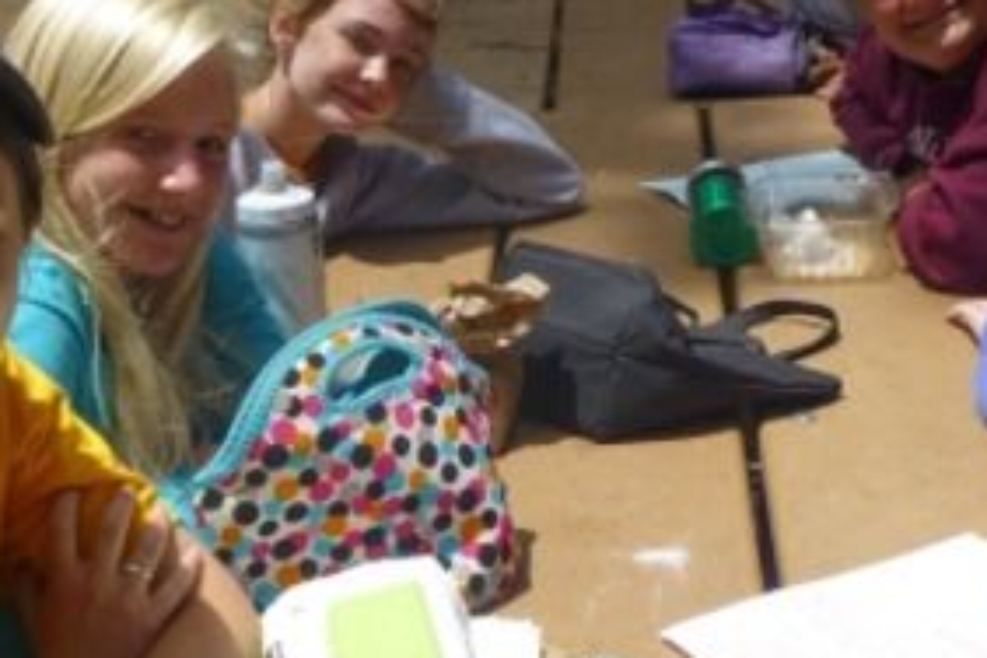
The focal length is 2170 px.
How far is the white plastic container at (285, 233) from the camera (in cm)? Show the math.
Opposite edges: (256, 178), (325, 312)
Physical span ≈ 19.7 cm
Apparent span = √((325 − 256)² + (312 − 178)²) = 151 px
Depth = focal length × physical span / apparent span = 2170 × 19.7 / 151 = 283.1 cm
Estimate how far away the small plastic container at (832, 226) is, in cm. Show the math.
Opposite edges: (758, 228), (890, 229)
Physical span ≈ 20.3 cm
Apparent span = √((890 − 758)² + (229 − 228)²) = 132 px
Depth = focal length × physical span / apparent span = 2170 × 20.3 / 132 = 333.7 cm
